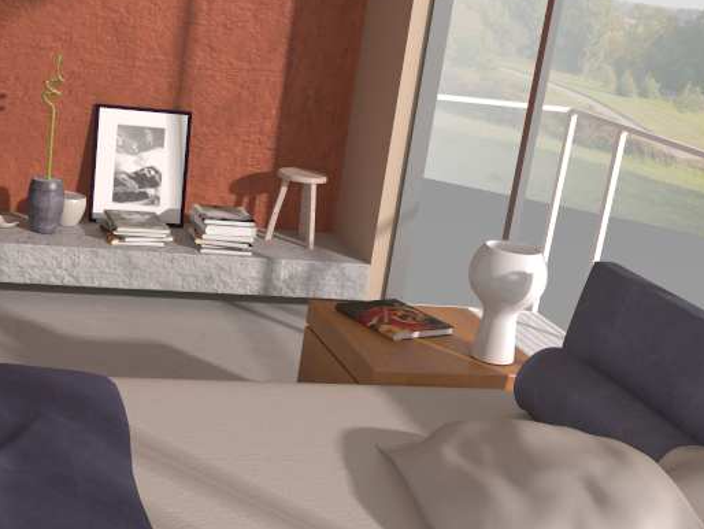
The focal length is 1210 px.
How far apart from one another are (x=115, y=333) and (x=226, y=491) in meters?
2.65

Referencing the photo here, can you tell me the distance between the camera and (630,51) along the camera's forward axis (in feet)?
70.9

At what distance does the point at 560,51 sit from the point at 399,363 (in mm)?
19313

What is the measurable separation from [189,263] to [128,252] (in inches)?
11.2

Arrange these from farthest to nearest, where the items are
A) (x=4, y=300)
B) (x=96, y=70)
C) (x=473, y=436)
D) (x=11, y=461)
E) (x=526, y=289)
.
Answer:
(x=96, y=70) > (x=4, y=300) > (x=526, y=289) > (x=473, y=436) > (x=11, y=461)

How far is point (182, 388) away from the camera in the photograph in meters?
3.00

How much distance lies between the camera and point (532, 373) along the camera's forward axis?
10.3 feet

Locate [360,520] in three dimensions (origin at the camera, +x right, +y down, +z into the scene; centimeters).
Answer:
(2, 52, 246)

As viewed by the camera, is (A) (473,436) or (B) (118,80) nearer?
(A) (473,436)

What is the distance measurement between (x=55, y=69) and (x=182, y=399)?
120 inches

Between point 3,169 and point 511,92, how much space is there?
1766 centimetres

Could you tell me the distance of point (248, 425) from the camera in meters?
2.84

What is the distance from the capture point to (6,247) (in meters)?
5.11

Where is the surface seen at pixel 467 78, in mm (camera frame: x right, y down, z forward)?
(2100, -3402, 22666)

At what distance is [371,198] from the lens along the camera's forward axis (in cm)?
572

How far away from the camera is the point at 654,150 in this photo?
21.8 metres

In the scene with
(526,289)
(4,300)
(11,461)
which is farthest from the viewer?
(4,300)

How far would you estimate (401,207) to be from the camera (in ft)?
18.5

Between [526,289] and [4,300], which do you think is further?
[4,300]

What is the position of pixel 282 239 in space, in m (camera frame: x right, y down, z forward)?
(-0.34, -0.12, 5.92)

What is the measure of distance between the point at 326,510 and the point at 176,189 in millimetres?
3529

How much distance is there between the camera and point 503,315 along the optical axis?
355 centimetres

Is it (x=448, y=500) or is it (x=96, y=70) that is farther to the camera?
(x=96, y=70)
